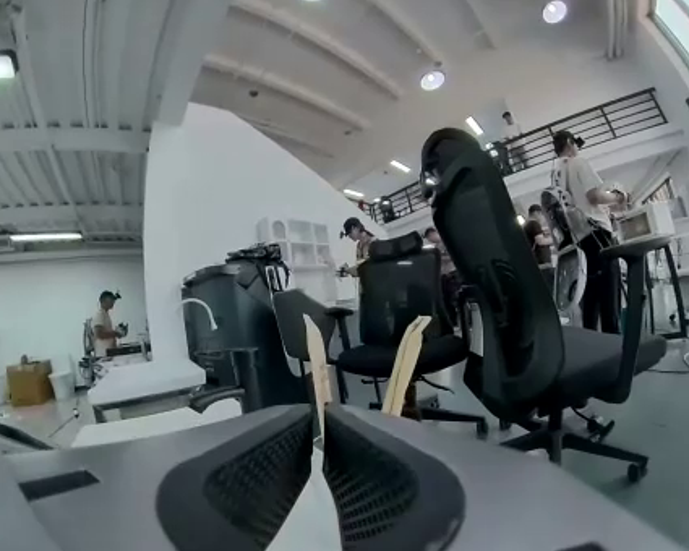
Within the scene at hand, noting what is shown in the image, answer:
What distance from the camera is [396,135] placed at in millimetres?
5842

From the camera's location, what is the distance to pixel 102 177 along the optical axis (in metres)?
2.038

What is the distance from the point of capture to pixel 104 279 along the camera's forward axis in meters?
3.054

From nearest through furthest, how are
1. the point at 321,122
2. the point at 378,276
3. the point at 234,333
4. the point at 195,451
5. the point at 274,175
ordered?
the point at 195,451
the point at 234,333
the point at 378,276
the point at 274,175
the point at 321,122

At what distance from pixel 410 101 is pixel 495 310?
6.526m

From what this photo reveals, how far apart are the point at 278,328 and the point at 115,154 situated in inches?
102.87

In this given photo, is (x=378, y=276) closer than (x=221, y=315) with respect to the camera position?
No

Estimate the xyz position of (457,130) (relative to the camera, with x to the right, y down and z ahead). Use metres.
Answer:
(0.323, -0.405, 0.610)

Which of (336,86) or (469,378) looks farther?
(336,86)

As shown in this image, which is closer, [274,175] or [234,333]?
[234,333]

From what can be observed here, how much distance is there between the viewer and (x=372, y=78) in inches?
190.74

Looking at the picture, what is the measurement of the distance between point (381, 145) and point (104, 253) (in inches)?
264.22

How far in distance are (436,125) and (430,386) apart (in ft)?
19.629

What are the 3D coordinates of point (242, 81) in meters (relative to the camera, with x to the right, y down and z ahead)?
(-2.028, -4.078, 4.091)

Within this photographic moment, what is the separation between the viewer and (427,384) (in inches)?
46.18

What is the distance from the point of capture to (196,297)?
4.538 ft

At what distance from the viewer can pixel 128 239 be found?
338.7 centimetres

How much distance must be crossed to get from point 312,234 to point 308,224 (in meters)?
0.137

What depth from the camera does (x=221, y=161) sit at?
2484 millimetres

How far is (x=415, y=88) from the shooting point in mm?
5103

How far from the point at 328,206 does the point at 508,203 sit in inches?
129.39

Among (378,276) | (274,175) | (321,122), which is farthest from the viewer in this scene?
(321,122)

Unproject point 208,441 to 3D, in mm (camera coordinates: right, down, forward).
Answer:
(-41, 52, 60)
